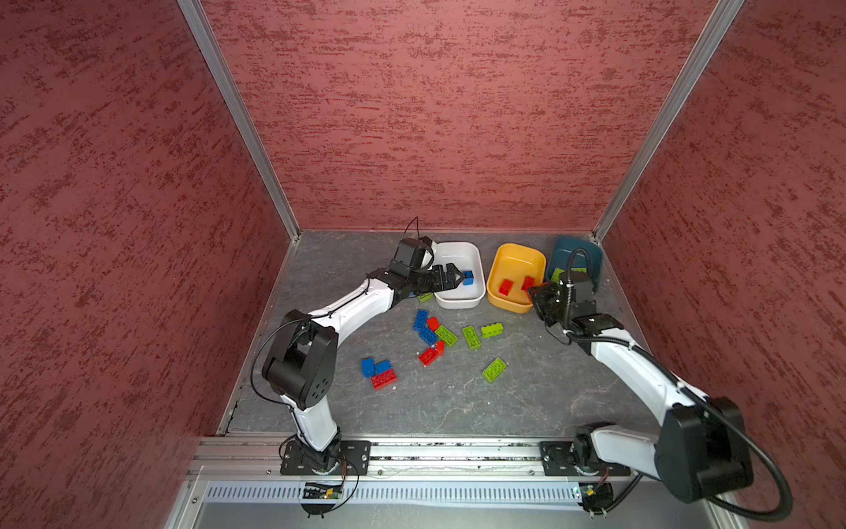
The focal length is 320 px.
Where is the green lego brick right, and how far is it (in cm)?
(496, 329), 95.5 cm
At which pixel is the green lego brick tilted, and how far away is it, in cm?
(445, 334), 94.5 cm
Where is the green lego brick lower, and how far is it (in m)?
(494, 370), 0.882 m
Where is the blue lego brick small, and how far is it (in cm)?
(384, 366), 89.1 cm
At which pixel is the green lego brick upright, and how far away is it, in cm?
(470, 333), 95.4 cm
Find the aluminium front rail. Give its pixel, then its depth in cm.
(504, 458), 76.8 cm
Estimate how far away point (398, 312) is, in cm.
101.3
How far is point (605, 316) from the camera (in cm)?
63.4
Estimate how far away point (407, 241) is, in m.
0.719
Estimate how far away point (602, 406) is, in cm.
84.5
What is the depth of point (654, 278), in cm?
97.7
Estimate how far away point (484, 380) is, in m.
0.878
